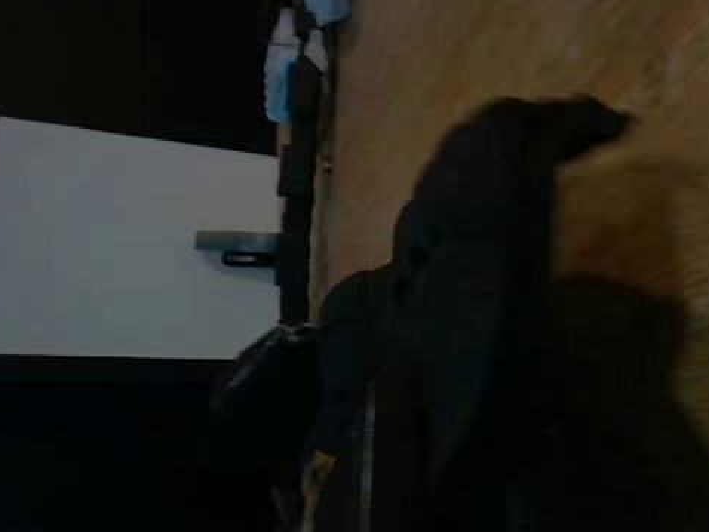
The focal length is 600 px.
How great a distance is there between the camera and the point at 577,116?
93 mm

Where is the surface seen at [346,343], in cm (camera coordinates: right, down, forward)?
(-0.2, 2.0, 15.7)

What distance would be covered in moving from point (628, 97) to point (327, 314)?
0.093 meters

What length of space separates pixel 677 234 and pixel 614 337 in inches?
1.08

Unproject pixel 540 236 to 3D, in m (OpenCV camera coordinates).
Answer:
(0.024, -0.004, 0.077)

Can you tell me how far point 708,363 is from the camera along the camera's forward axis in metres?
0.104

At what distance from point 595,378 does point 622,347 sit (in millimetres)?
12

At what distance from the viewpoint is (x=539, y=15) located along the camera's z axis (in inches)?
6.36

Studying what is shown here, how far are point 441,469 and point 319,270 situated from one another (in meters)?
0.356

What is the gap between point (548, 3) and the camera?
0.157 meters

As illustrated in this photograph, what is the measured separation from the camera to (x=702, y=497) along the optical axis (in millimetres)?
103

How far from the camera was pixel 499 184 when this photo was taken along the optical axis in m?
0.081

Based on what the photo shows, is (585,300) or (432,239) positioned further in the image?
(585,300)

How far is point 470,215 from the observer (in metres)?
0.085

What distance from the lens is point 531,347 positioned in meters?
0.069

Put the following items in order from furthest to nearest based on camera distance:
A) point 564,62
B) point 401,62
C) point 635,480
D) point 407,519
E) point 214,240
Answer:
point 214,240 → point 401,62 → point 564,62 → point 635,480 → point 407,519

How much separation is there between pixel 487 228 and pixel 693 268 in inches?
2.11

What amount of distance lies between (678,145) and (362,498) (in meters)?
0.092

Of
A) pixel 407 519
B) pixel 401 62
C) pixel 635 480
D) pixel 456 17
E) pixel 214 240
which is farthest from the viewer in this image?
pixel 214 240

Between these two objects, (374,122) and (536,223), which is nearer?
(536,223)

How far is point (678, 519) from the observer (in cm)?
10.8

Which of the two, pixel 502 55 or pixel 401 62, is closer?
pixel 502 55

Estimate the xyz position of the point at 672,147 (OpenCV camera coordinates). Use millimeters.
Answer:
(62, -23, 114)
